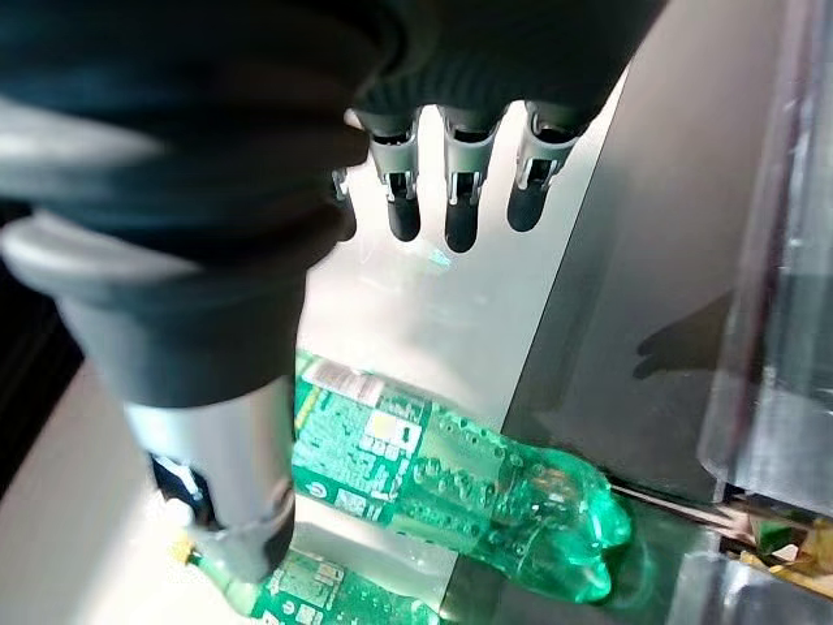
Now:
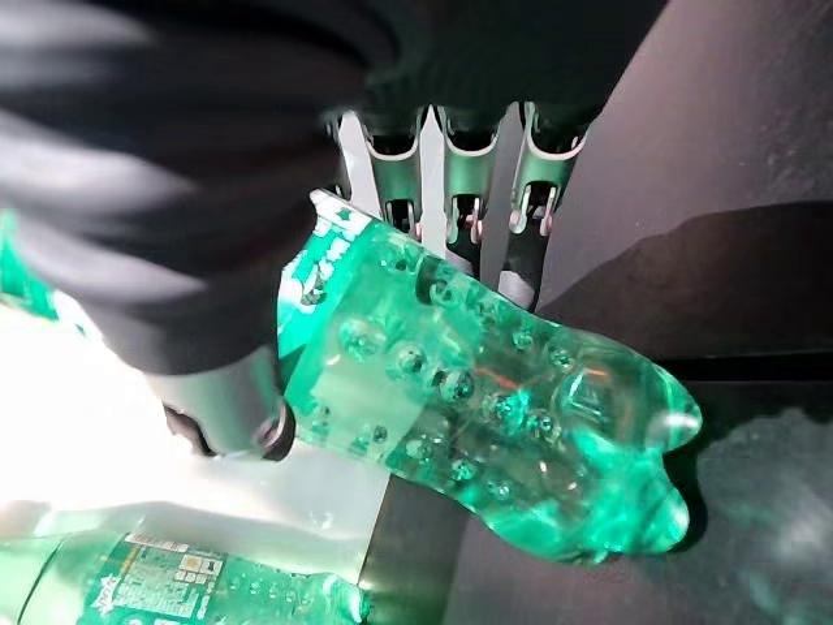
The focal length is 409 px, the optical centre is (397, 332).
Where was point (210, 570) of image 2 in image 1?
[336, 577]
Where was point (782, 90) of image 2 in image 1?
[705, 311]
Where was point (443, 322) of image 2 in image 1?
[468, 448]
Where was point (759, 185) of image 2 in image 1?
[682, 376]
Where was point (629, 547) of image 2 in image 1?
[572, 599]
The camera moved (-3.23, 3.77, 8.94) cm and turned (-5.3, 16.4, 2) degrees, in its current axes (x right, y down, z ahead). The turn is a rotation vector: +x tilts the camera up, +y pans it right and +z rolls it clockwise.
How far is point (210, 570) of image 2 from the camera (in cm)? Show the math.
In image 1: (336, 577)
Lens distortion: small
Corrected for the turn = (336, 577) rotated by (5.3, -16.4, -2) degrees = (223, 550)
Parallax in y = 550 - 570 = -20 px
Pixels from centre = 550 - 332 = 218 px
Depth = (focal length * move down - pixels from centre * move ahead) / parallax = (409 * 3.77 - 218 * 8.94) / (-20) = (1541.93 - 1948.92) / (-20) = -406.99 / (-20) = 20.3 cm
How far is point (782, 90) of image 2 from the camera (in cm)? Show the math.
In image 1: (705, 311)
Lens distortion: small
Corrected for the turn = (705, 311) rotated by (5.3, -16.4, -2) degrees = (551, 271)
Parallax in x = 551 - 782 = -231 px
Pixels from centre = 551 - 397 = 154 px
Depth = (focal length * move right - pixels from centre * move ahead) / parallax = (409 * (-3.23) - 154 * 8.94) / (-231) = (-1321.07 - 1376.76) / (-231) = -2697.83 / (-231) = 11.7 cm
